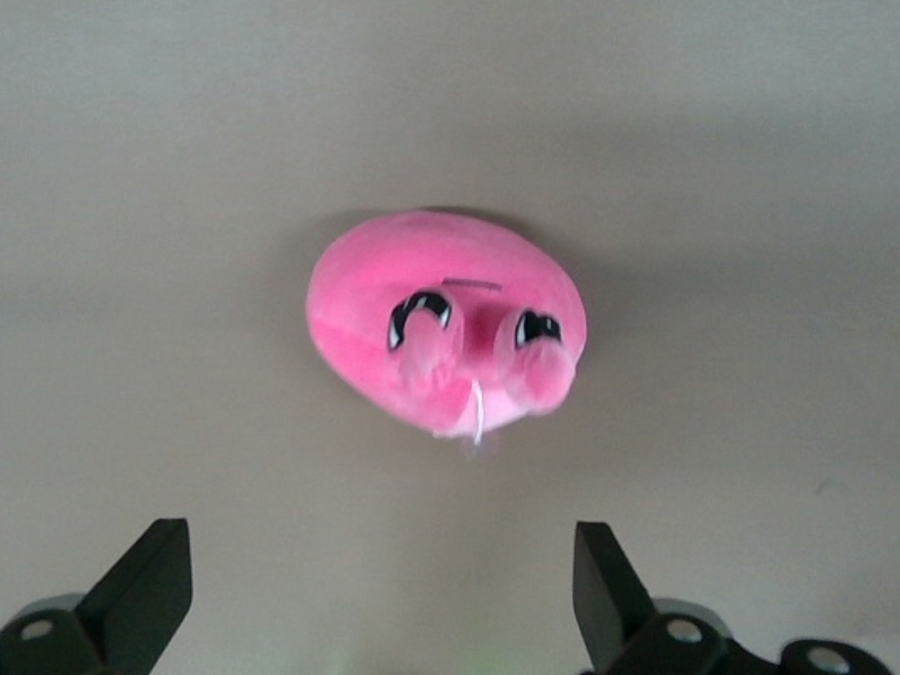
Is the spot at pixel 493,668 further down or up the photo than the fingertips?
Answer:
Down
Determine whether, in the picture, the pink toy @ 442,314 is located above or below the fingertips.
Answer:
Above
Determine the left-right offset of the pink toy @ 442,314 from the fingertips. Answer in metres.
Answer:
Right by 0.020 metres
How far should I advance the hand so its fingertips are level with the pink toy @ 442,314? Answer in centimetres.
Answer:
17.9 centimetres
